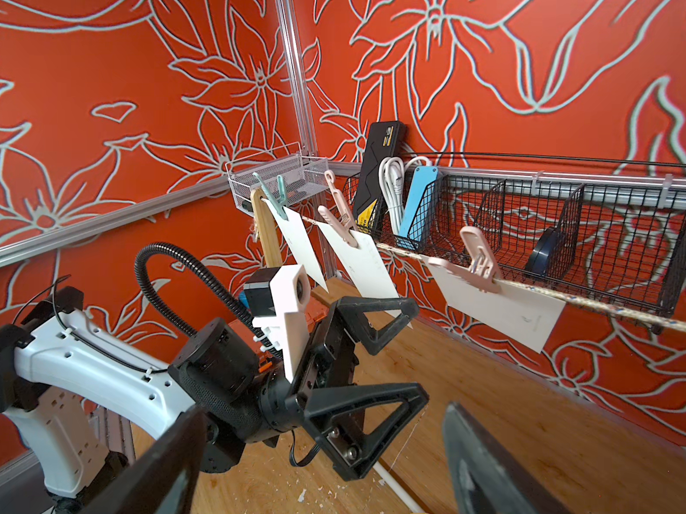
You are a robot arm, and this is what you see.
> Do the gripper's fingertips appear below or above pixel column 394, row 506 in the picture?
above
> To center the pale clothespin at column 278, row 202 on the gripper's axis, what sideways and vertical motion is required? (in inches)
left by 2.7 in; down by 1.3 in
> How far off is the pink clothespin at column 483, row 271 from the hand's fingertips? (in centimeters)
15.2 cm
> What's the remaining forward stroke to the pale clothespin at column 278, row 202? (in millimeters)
327 mm
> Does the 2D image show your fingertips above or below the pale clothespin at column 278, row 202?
below
